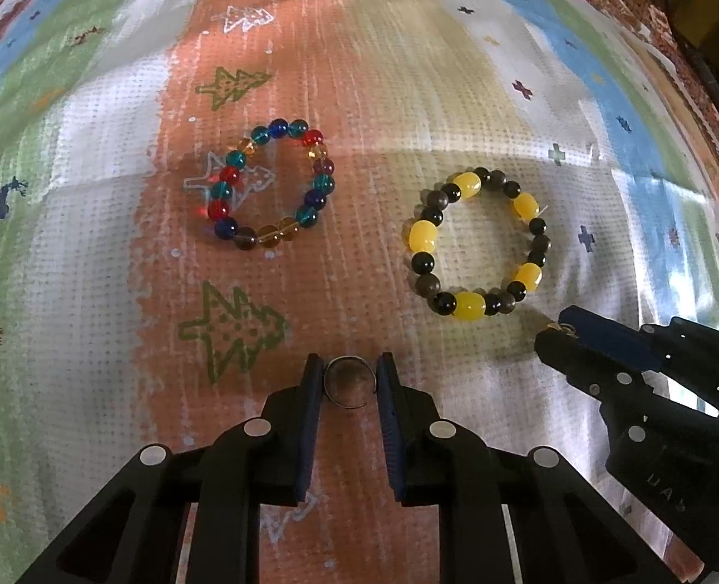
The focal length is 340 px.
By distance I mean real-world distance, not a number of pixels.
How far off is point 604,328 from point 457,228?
0.086 metres

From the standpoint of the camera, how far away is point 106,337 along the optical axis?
0.353ft

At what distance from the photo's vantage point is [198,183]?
135 millimetres

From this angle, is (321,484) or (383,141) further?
(383,141)

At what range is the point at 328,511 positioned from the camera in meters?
0.110

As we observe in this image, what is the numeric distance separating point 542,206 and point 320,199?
12.1 cm

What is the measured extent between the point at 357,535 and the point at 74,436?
0.120 m

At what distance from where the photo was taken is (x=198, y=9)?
6.47 inches

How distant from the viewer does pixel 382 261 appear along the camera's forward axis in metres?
0.141

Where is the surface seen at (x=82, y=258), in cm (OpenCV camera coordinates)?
(-12.1, -1.4, 11.3)

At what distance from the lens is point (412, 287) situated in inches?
5.52

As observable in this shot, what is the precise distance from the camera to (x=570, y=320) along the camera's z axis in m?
0.143

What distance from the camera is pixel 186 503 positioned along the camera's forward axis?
61 mm

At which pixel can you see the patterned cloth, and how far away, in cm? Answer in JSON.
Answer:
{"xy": [64, 249], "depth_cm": 11.1}

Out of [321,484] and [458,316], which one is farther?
[458,316]

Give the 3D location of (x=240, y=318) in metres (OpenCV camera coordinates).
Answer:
(-0.045, 0.010, 0.124)

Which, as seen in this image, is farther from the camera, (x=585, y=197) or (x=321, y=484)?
(x=585, y=197)

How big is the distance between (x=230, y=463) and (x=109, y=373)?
8.0 centimetres
